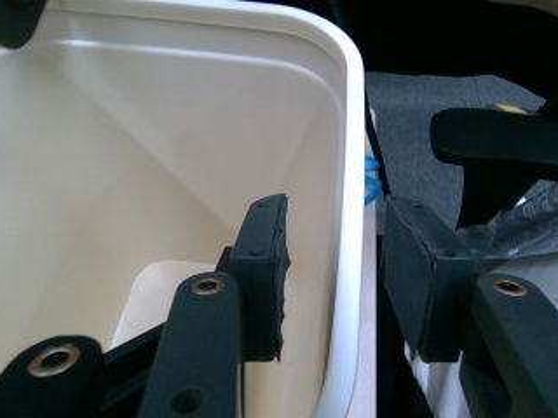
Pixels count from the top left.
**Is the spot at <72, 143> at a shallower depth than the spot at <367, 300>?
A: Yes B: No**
A: Yes

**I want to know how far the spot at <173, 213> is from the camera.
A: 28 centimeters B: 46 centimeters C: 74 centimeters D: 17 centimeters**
A: 28 centimeters

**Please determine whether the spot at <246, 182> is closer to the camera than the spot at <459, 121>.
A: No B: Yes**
B: Yes

